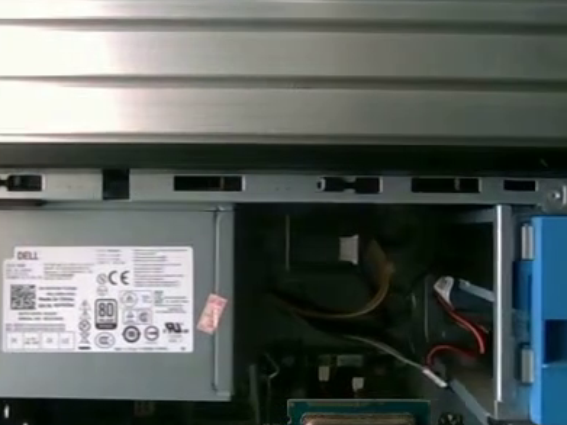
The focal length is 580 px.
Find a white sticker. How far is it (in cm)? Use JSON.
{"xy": [73, 298], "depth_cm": 23.2}
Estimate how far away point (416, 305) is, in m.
0.381
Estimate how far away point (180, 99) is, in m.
0.392
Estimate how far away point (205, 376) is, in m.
0.231
